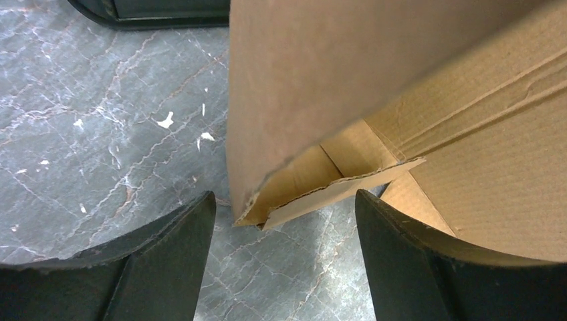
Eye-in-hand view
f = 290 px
Side of the cardboard located at (440, 117) with respect to the end effector: left or right? Answer in JSON. Answer: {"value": "right"}
Along the direction of approach, how far does the cardboard located at (440, 117) lie ahead of the tips in m? Answer in JSON. Answer: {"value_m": 0.028}
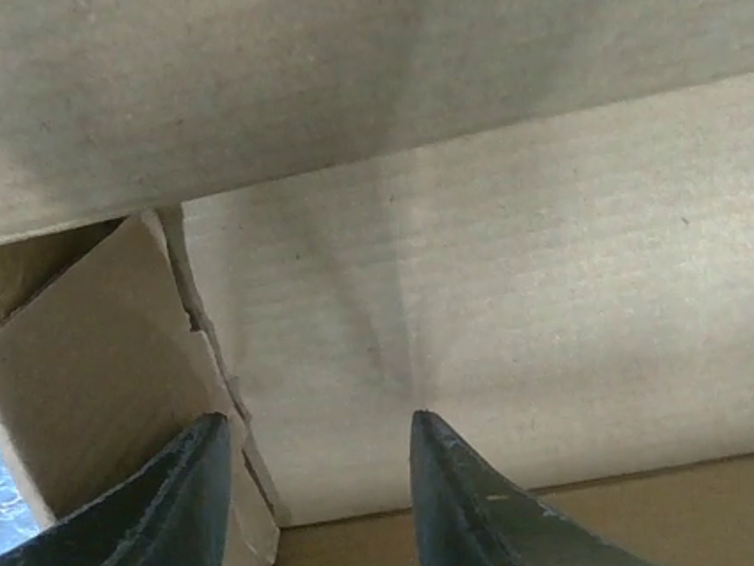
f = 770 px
Side of the cardboard located at (86, 373) with respect to the end effector: left or right? Answer in JSON. Answer: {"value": "left"}
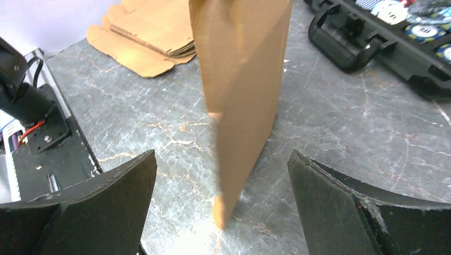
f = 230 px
Side of the cardboard located at (240, 27) with respect to the end effector: left or right? Answer in JSON. Answer: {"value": "right"}
